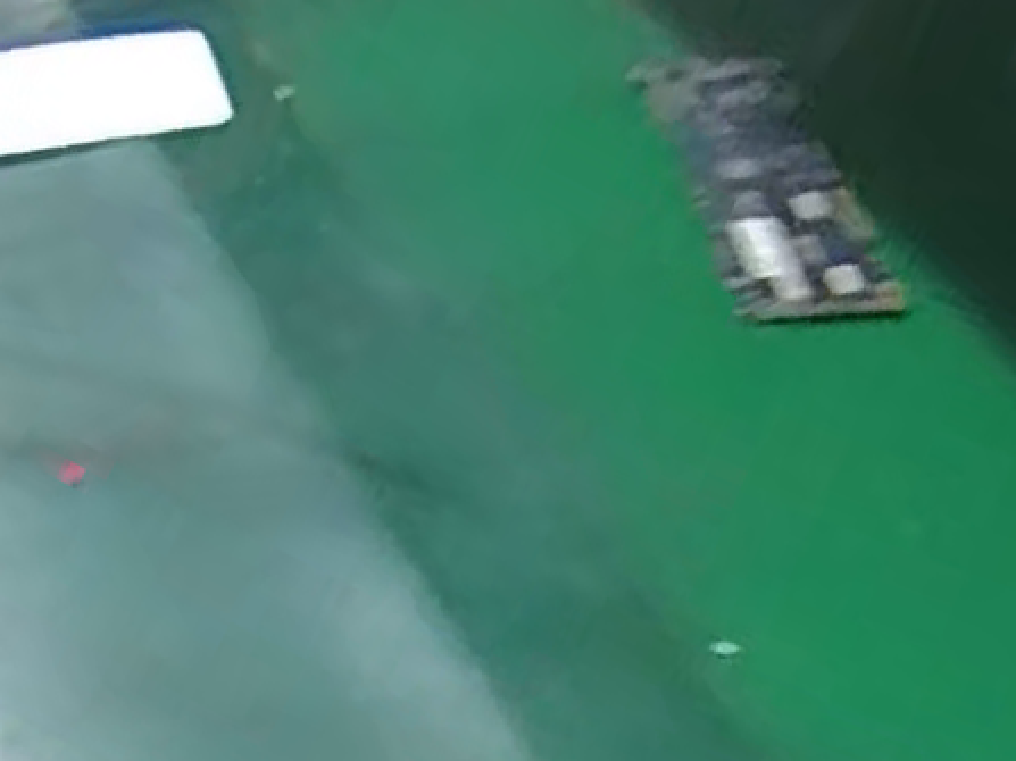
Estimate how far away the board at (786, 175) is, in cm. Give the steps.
Opposite edges: (704, 57), (830, 321)
Real size ~ 8.3 cm
Size in pixels = sqrt((830 - 704)**2 + (321 - 57)**2) = 293 px
Focal length ~ 1600 px
Depth = focal length * real size / size in pixels = 1600 * 8.3 / 293 = 45.3 cm
